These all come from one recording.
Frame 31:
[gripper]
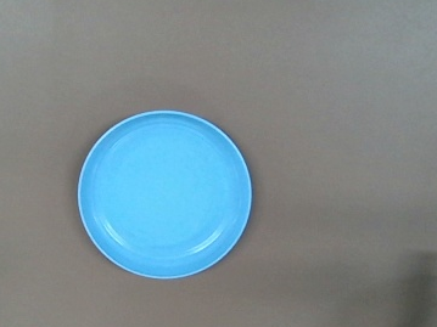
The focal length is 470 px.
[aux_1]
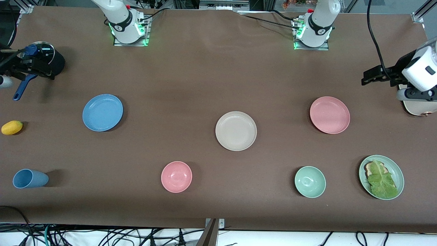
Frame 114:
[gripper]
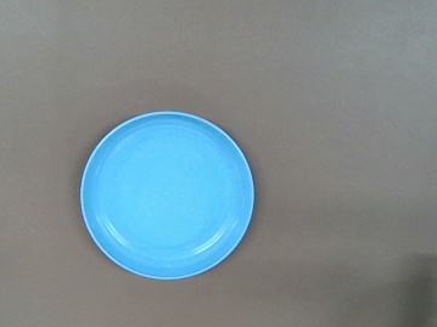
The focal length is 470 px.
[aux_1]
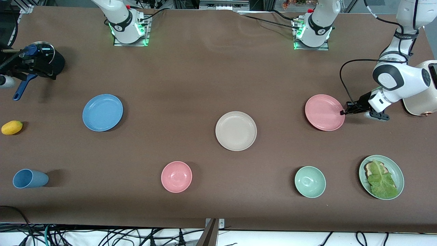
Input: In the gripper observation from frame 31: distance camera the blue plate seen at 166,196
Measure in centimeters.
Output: 56.3 centimeters.
